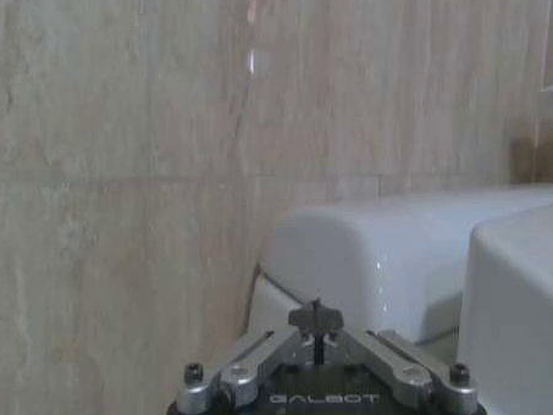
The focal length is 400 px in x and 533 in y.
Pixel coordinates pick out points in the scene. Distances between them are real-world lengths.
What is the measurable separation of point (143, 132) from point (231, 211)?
0.099 meters

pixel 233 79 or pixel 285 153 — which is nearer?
pixel 233 79

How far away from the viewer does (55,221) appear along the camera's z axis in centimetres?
30.3

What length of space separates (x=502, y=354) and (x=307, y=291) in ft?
0.472

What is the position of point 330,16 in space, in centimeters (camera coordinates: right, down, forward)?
(6.0, -15.9, 43.3)

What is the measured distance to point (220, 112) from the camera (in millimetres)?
370

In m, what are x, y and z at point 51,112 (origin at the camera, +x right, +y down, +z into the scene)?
(-0.162, -0.052, 0.295)

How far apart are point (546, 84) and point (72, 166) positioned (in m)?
0.851

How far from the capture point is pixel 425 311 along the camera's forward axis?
0.277 metres

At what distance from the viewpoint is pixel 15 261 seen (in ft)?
0.958

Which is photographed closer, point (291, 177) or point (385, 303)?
point (385, 303)

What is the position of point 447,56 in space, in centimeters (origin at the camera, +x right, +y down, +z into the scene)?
(25.4, -16.8, 56.9)

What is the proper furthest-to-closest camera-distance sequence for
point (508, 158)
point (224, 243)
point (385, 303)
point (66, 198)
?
point (508, 158), point (224, 243), point (66, 198), point (385, 303)

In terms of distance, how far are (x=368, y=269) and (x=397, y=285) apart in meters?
0.022

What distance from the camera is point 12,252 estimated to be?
11.43 inches

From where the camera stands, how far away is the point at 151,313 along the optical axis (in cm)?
35.1

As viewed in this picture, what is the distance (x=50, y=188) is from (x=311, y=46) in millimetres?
266

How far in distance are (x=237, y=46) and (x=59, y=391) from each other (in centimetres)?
26.1

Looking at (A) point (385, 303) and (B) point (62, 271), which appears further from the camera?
(B) point (62, 271)

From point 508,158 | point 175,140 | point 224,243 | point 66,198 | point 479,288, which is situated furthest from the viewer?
point 508,158

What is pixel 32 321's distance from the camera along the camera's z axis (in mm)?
301

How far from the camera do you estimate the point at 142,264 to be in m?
0.343

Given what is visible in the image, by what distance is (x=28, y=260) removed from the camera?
0.973ft
